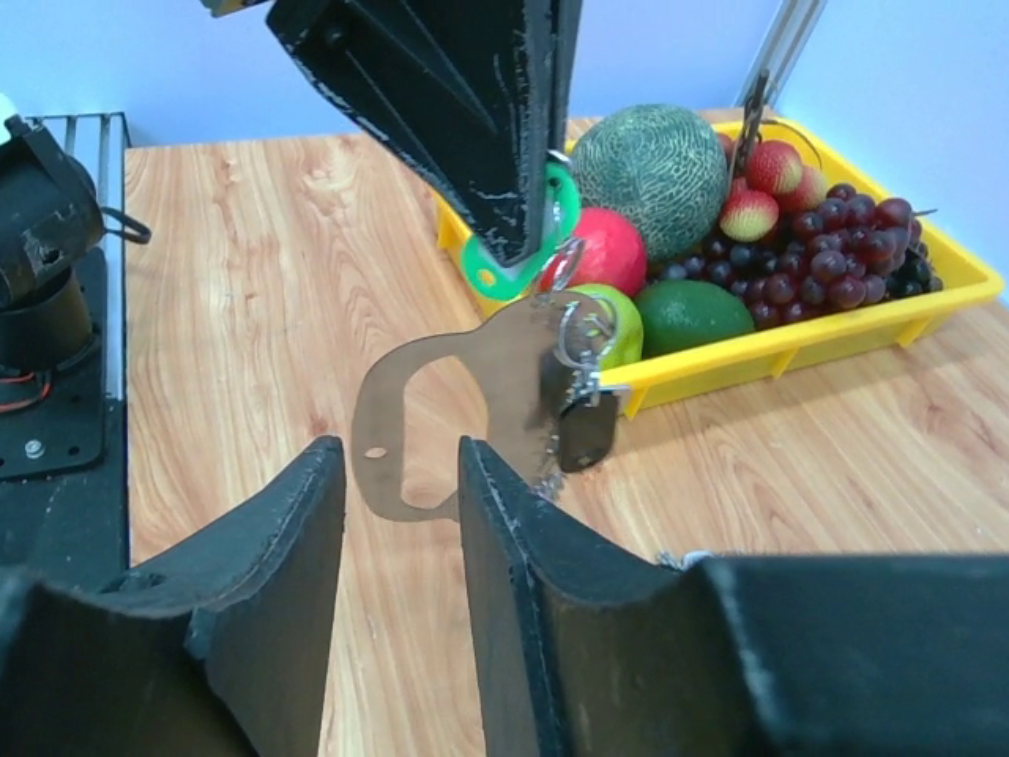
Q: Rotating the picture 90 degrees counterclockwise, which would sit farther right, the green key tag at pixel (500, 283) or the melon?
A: the green key tag
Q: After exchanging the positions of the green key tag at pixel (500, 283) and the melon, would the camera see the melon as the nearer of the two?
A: yes
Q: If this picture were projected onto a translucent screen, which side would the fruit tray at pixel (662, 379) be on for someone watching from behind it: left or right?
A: left
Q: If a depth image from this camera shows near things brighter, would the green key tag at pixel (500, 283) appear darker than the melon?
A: no
